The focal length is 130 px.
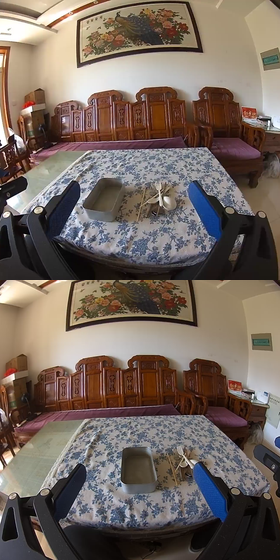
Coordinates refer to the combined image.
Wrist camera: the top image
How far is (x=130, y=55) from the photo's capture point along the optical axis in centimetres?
152.9

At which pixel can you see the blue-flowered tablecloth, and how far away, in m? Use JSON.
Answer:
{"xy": [157, 163], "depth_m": 0.788}

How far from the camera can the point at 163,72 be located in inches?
60.65

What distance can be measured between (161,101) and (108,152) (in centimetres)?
95.9

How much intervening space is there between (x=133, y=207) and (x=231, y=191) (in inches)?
16.86

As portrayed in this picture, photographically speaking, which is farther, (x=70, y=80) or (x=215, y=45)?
(x=70, y=80)

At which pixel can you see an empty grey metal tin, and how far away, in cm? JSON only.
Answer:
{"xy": [104, 199], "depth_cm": 51.2}

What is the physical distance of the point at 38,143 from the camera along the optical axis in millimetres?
1599

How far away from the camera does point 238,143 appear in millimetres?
1179

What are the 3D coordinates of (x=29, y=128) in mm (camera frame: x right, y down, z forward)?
(-1799, -202, 1606)

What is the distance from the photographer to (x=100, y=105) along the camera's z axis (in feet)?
5.72

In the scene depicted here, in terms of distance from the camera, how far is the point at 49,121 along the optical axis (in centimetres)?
193.9

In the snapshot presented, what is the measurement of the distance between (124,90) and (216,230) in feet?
5.89

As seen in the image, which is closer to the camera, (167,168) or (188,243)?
(188,243)

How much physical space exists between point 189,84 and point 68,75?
182.0 cm

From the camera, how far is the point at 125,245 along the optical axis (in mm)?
293

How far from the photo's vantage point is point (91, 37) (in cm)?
147.5

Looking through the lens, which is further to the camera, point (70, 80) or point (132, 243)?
point (70, 80)

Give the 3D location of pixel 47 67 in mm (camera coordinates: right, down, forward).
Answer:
(-1650, -1351, 1712)
